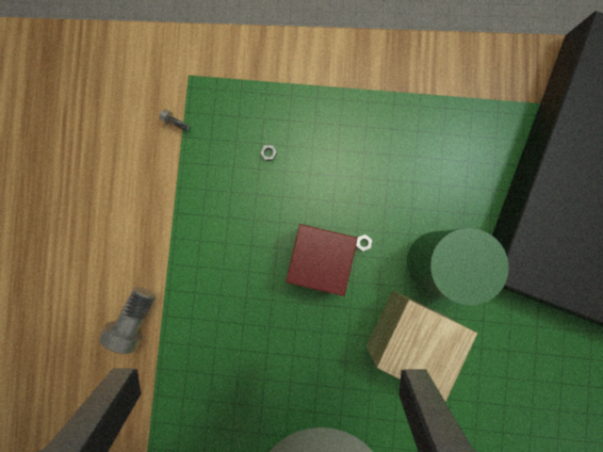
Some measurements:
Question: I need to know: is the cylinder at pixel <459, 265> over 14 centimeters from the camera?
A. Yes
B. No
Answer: A. Yes

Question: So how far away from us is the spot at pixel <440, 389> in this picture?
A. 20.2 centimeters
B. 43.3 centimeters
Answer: A. 20.2 centimeters

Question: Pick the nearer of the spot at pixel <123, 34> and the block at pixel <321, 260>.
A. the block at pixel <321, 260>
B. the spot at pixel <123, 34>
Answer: A. the block at pixel <321, 260>

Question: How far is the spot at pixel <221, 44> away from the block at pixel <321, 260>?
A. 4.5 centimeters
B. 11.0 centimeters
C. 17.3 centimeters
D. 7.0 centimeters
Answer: C. 17.3 centimeters

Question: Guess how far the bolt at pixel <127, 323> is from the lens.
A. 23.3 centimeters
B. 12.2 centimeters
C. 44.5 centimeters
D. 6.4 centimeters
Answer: A. 23.3 centimeters

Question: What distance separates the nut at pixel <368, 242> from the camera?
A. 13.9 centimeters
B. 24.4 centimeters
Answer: B. 24.4 centimeters

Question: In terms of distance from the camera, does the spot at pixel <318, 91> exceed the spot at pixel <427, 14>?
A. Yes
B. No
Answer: B. No

